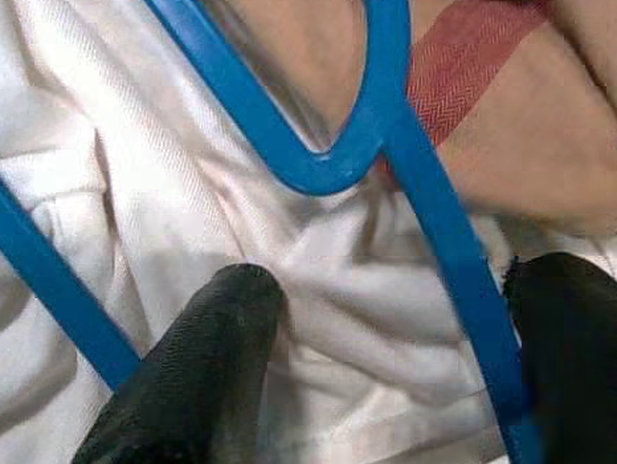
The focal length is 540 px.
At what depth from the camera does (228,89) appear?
0.315 ft

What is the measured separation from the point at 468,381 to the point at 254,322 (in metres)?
0.05

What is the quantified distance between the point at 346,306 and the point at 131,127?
55mm

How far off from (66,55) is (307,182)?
0.06 metres

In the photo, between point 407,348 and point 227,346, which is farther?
point 407,348

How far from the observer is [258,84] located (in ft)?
0.31

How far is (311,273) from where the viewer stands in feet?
0.35

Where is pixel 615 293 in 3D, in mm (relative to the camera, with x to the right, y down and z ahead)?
(48, 10, 80)

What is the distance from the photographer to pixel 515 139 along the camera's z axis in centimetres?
8.4

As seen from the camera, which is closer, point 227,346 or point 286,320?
point 227,346

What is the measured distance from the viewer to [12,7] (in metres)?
0.11

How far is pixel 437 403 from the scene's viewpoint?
0.381ft

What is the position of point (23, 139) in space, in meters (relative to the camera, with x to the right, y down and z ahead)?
(-0.054, -0.017, 0.105)

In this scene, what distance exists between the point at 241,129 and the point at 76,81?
0.04 meters

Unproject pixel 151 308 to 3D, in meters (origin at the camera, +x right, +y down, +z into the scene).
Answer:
(-0.031, 0.015, 0.110)

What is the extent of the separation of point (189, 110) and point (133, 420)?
0.06 meters

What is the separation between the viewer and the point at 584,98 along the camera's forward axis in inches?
3.22

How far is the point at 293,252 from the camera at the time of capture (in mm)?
109

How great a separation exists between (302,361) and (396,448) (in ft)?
0.10

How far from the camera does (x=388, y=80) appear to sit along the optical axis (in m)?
0.09
